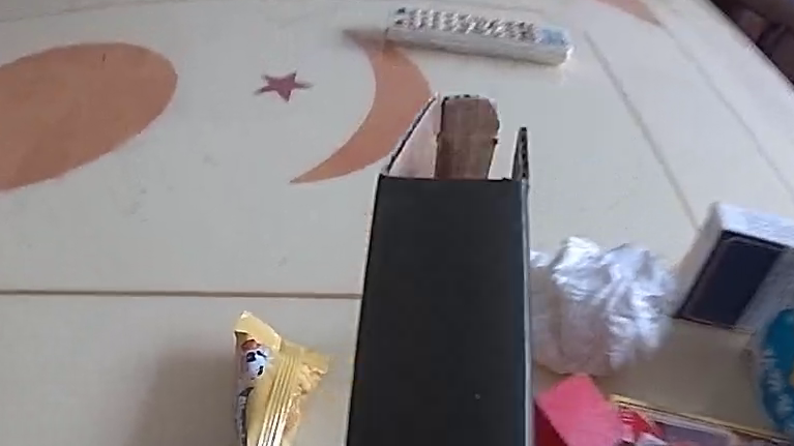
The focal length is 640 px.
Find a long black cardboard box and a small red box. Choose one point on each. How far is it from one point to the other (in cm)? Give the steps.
Long black cardboard box: at (442, 377), depth ≈ 8.9 cm
Small red box: at (577, 423), depth ≈ 21.2 cm
Offset across the image ≈ 5.6 cm
Depth offset = 21.2 - 8.9 = 12.3 cm
Distance = √(offset across the image² + depth offset²) = √(5.6² + 12.3²) = 13.5 cm
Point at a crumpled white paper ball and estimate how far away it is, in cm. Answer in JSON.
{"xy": [597, 304], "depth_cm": 24.9}
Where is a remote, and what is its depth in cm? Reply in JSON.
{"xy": [478, 32], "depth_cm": 44.9}
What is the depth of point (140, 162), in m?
0.337
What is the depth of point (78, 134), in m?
0.353
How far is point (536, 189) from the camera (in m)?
0.355
